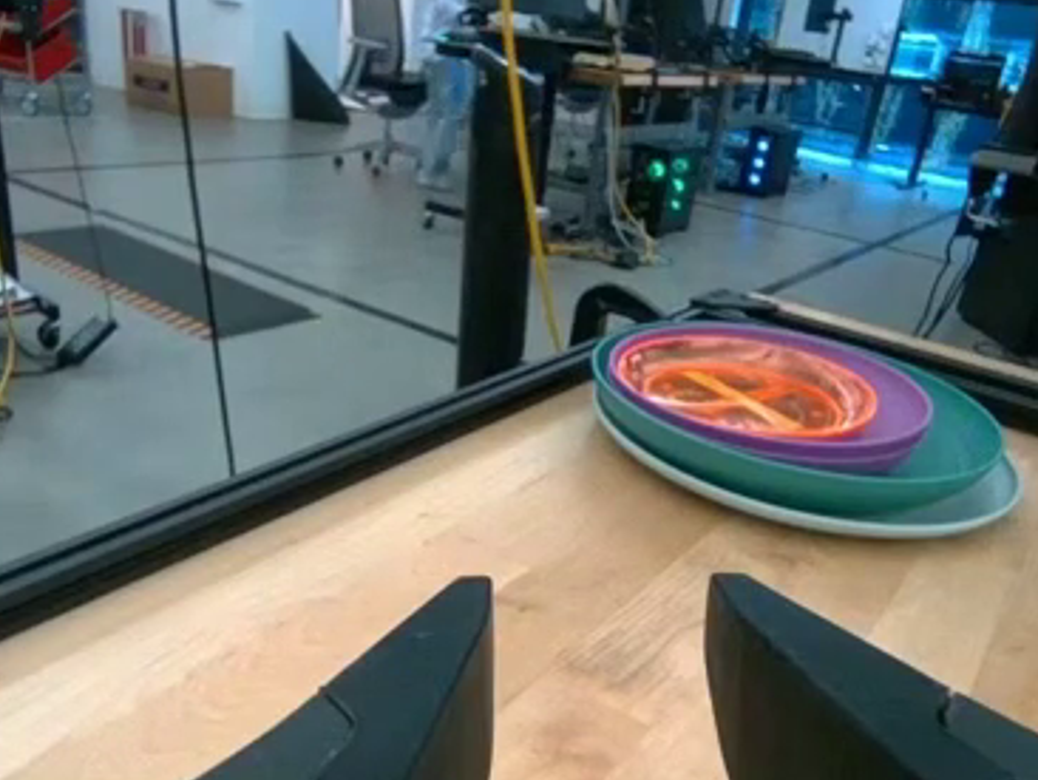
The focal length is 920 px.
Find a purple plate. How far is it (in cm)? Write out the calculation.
Location: (863, 455)
Opposite edges: (610, 352), (926, 431)
Size in the image = sqrt((926 - 610)^2 + (431 - 352)^2) = 326 px
Actual size: about 19.2 cm
Distance = focal length * actual size / size in the image = 920 * 19.2 / 326 = 54.2 cm
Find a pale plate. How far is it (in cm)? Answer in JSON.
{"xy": [971, 511], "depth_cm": 50.2}
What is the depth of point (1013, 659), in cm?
41.1
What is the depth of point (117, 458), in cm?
237.0
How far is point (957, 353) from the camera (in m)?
0.791
